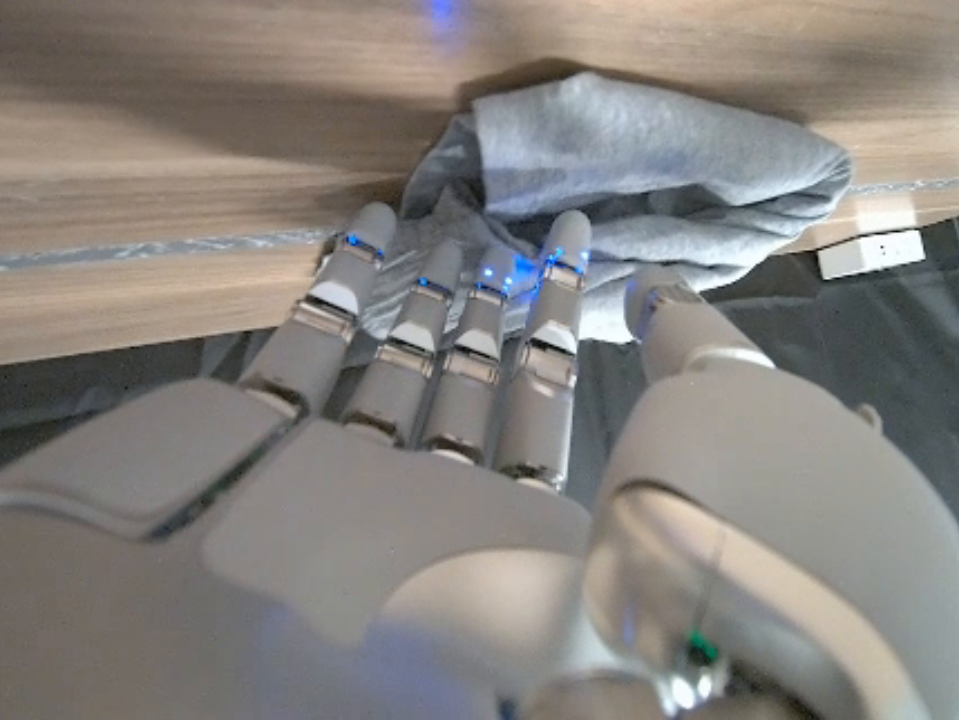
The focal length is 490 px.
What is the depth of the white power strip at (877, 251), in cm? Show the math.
Real size ≈ 16.3 cm
Endpoints: (821, 263), (922, 242)
Apparent size = √((922 - 821)² + (263 - 242)²) = 103 px
Distance from the camera = focal length · real size / apparent size = 490 · 16.3 / 103 = 77.5 cm
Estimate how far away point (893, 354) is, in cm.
80.9
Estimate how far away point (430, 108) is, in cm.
15.4
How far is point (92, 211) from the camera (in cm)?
17.9
